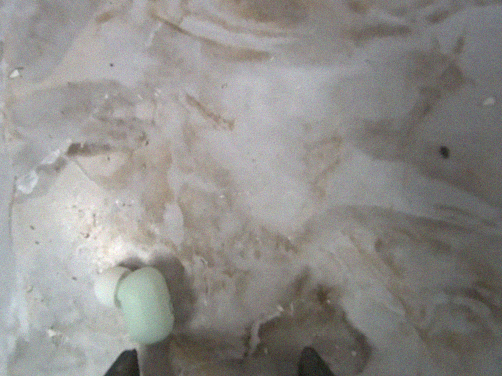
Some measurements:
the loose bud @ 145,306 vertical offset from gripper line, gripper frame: up: 0.02 m
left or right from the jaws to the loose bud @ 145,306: left
